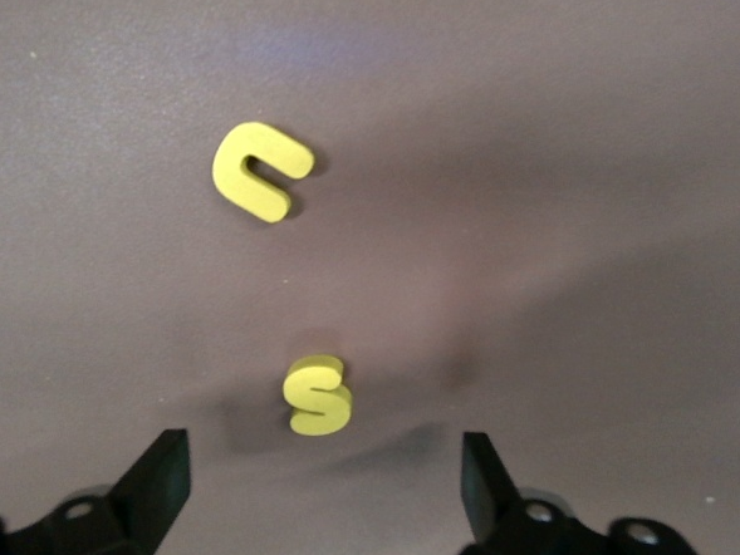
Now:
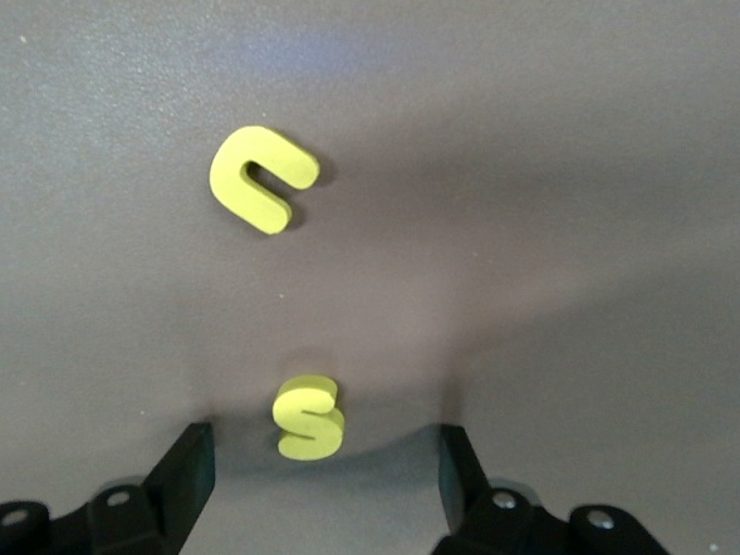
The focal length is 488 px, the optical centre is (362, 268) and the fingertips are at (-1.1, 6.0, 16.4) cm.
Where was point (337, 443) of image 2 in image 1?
[346, 418]
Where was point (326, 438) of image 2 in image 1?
[335, 413]
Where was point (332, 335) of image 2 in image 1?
[336, 316]
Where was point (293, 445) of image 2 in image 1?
[304, 421]
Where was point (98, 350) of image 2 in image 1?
[116, 343]
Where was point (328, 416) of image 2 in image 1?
[336, 392]
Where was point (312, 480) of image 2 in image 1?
[323, 455]
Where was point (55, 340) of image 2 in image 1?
[76, 336]
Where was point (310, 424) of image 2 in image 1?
[319, 400]
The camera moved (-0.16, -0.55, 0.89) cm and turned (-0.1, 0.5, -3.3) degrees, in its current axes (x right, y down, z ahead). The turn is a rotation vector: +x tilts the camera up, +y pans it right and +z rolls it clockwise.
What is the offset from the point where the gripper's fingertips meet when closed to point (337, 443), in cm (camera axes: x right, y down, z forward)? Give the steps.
Same point in image 1: (346, 418)
Lens distortion: small
Corrected for the turn = (346, 418) rotated by (0.1, -0.5, 3.3) degrees = (333, 416)
Disparity in y = 416 - 443 = -27 px
Pixels from centre = 416 - 268 = 148 px
Depth = (focal length * move down - pixels from centre * move ahead) / disparity = (488 * (-0.55) - 148 * 0.89) / (-27) = (-268.4 - 131.72) / (-27) = -400.12 / (-27) = 14.8 cm
Right of the camera = (x - centre x) * depth / focal length = (337 - 362) * 14.8 / 488 = -0.8 cm
Down from the camera = (y - centre y) * depth / focal length = (443 - 268) * 14.8 / 488 = 5.3 cm
From the fingertips = (right, down, depth) - fingertips = (-0.8, 5.3, 14.8) - (-1.1, 6.0, 16.4) = (0.3, -0.7, -1.6) cm
Is that point where the fingertips would close? yes
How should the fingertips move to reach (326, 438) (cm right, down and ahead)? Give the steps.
Same point in image 1: (335, 413)
Lens distortion: small
Corrected for the turn = (335, 413) rotated by (0.1, -0.5, 3.3) degrees = (322, 410)
Disparity in y = 410 - 438 = -28 px
Pixels from centre = 410 - 268 = 142 px
Depth = (focal length * move down - pixels from centre * move ahead) / disparity = (488 * (-0.55) - 142 * 0.89) / (-28) = (-268.4 - 126.38) / (-28) = -394.78 / (-28) = 14.1 cm
Right of the camera = (x - centre x) * depth / focal length = (326 - 362) * 14.1 / 488 = -1.0 cm
Down from the camera = (y - centre y) * depth / focal length = (438 - 268) * 14.1 / 488 = 4.9 cm
From the fingertips = (right, down, depth) - fingertips = (-1.0, 4.9, 14.1) - (-1.1, 6.0, 16.4) = (0.1, -1.1, -2.3) cm
Is that point where the fingertips would close? maybe
